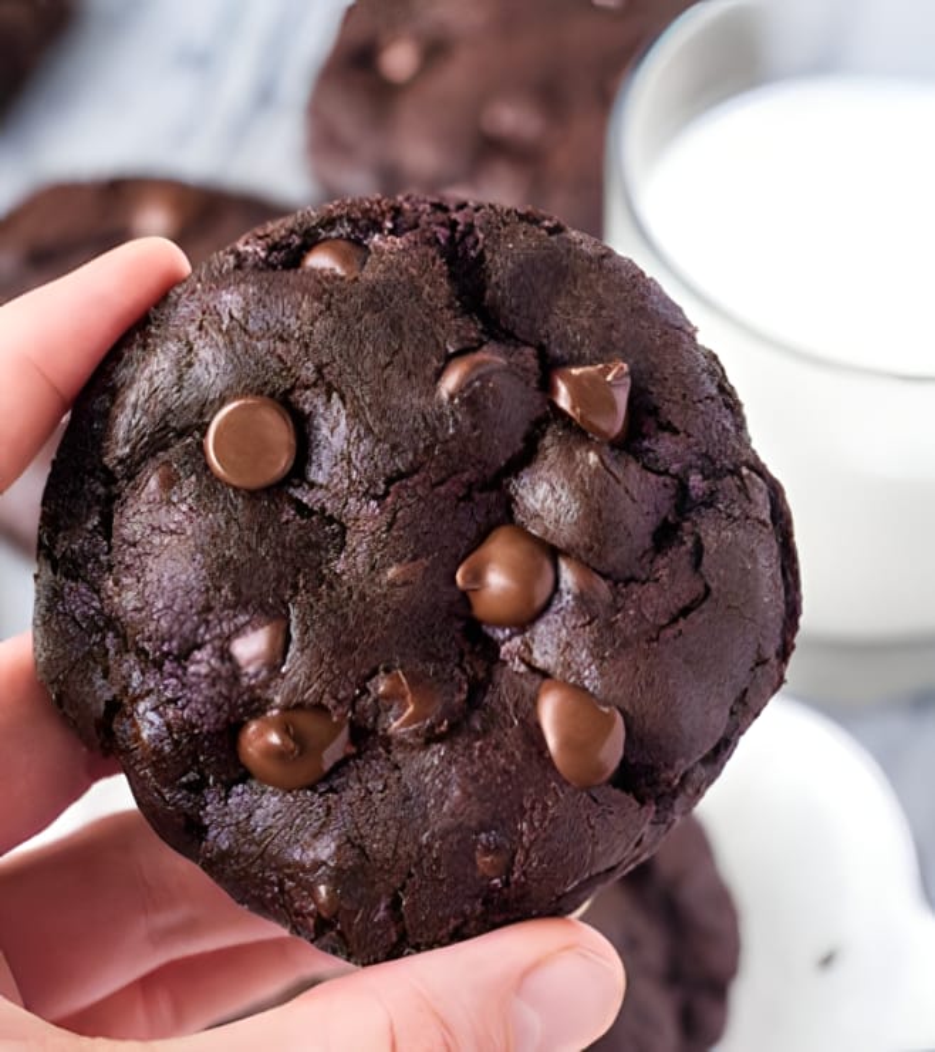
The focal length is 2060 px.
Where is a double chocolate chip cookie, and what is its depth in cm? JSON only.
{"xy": [411, 567], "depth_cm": 22.1}
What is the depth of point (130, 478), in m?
0.23
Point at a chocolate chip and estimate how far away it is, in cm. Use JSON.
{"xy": [293, 747], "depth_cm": 21.9}
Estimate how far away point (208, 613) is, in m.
0.22
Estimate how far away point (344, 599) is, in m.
0.22
